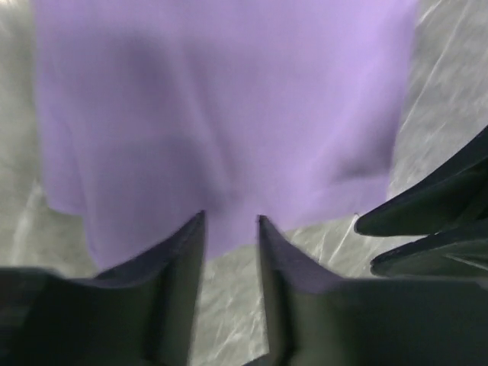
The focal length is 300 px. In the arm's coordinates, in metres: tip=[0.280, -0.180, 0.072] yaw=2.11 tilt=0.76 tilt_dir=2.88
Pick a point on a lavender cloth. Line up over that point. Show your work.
Lavender cloth: at (236, 110)
Where the gripper would land: (187, 186)
Gap right in the picture ≈ 0.036 m
Gap up in the picture ≈ 0.045 m
Picture right, in the arm's axes = (cos(yaw), sin(yaw)) = (cos(2.11), sin(2.11)) = (-0.513, 0.858)
Picture up, in the arm's axes = (-sin(yaw), cos(yaw)) = (-0.858, -0.513)
Move = gap right × picture right + gap up × picture up = 0.036 × (-0.513, 0.858) + 0.045 × (-0.858, -0.513) = (-0.057, 0.008) m
Goal = tip + move = (0.280, -0.180) + (-0.057, 0.008) = (0.223, -0.172) m
Distance to move = √((-0.057)² + 0.008²) = 0.058 m
Lined up before moving (within 0.02 m)? 0.058 ≥ 0.02, so no
